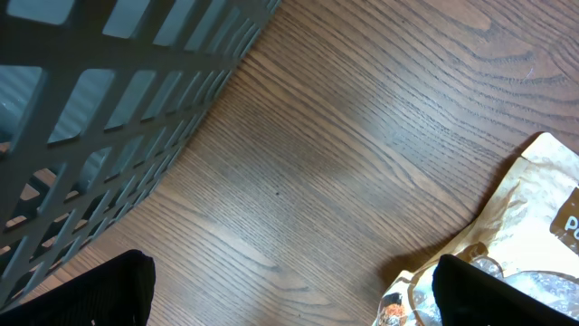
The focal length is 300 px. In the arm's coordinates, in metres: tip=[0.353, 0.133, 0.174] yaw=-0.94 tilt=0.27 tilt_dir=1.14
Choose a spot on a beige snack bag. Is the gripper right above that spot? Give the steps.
Beige snack bag: pixel (517, 243)
Going straight down, the gripper lands at: (316, 157)
Error right in the picture ≈ 0.164 m
Error up in the picture ≈ -0.057 m
Picture right, in the arm's axes = (cos(yaw), sin(yaw)) = (cos(-0.94), sin(-0.94)) = (0.590, -0.808)
Picture up, in the arm's axes = (-sin(yaw), cos(yaw)) = (0.808, 0.590)
Move = error right * picture right + error up * picture up = 0.164 * (0.590, -0.808) + (-0.057) * (0.808, 0.590) = (0.051, -0.166) m
Target = tip + move = (0.353, 0.133) + (0.051, -0.166) = (0.404, -0.033) m
Length of the move = sqrt(0.051^2 + (-0.166)^2) = 0.174 m
Lined up (within 0.02 m)? 0.174 >= 0.02, so no
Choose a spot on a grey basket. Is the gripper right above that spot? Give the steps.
Grey basket: pixel (161, 54)
Going straight down, the gripper lands at: (316, 157)
Error right in the picture ≈ -0.050 m
Error up in the picture ≈ 0.069 m
Picture right, in the arm's axes = (cos(yaw), sin(yaw)) = (cos(-0.94), sin(-0.94)) = (0.590, -0.808)
Picture up, in the arm's axes = (-sin(yaw), cos(yaw)) = (0.808, 0.590)
Move = error right * picture right + error up * picture up = -0.050 * (0.590, -0.808) + 0.069 * (0.808, 0.590) = (0.026, 0.081) m
Target = tip + move = (0.353, 0.133) + (0.026, 0.081) = (0.379, 0.214) m
Length of the move = sqrt(0.026^2 + 0.081^2) = 0.085 m
Lined up (within 0.02 m)? 0.085 >= 0.02, so no
